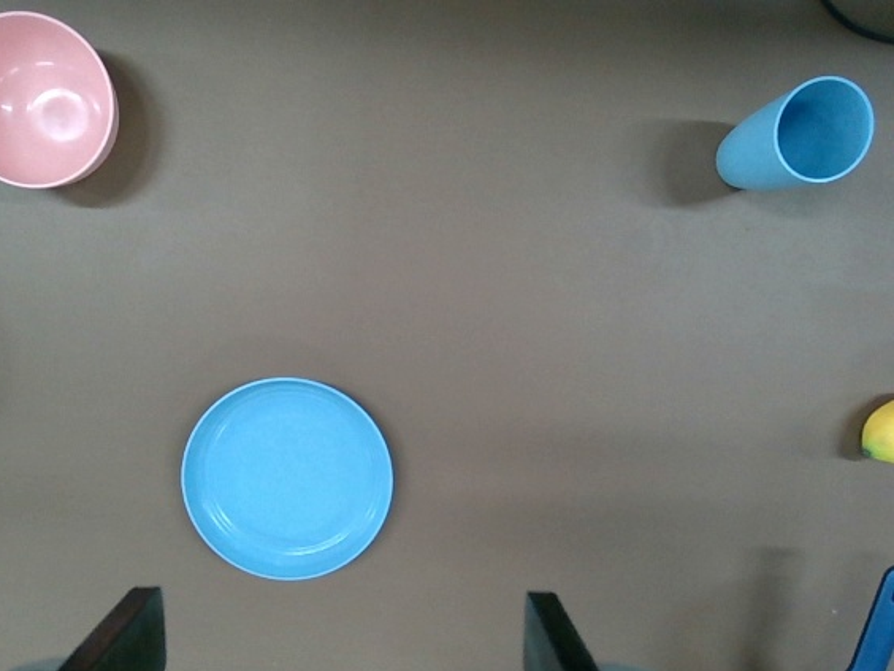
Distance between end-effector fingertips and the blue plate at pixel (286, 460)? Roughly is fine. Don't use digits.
Forty-four centimetres.
